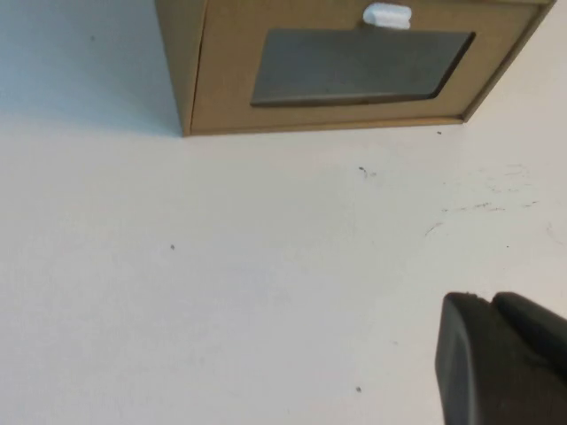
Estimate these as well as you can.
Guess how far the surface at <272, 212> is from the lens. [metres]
0.420 m
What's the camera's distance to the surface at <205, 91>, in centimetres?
39.8 cm
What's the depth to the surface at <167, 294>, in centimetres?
36.6 cm
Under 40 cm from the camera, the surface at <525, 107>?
no
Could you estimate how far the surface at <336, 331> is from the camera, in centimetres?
37.9 cm
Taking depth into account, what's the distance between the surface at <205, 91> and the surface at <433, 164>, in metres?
0.218 m
